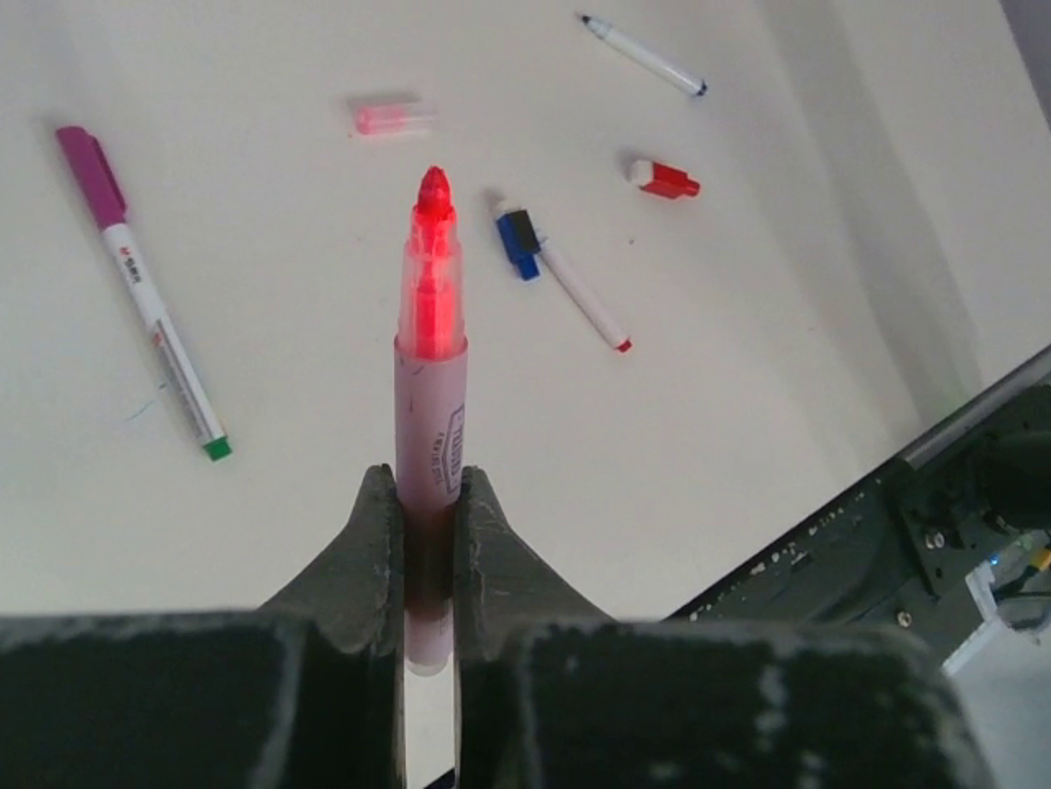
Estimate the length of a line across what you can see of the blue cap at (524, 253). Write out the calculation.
Physical span ≈ 3.5 cm
Edges: (508, 211), (534, 278)
Apparent span = sqrt((534 - 508)^2 + (278 - 211)^2) = 72 px
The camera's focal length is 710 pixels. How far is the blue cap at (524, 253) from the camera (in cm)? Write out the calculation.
Distance = focal length * physical span / apparent span = 710 * 3.5 / 72 = 34.5 cm
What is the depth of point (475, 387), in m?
0.335
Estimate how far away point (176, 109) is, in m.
0.296
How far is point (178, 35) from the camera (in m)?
0.301
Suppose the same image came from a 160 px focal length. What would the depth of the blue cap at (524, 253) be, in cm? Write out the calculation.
Distance = focal length * physical span / apparent span = 160 * 3.5 / 72 = 7.8 cm
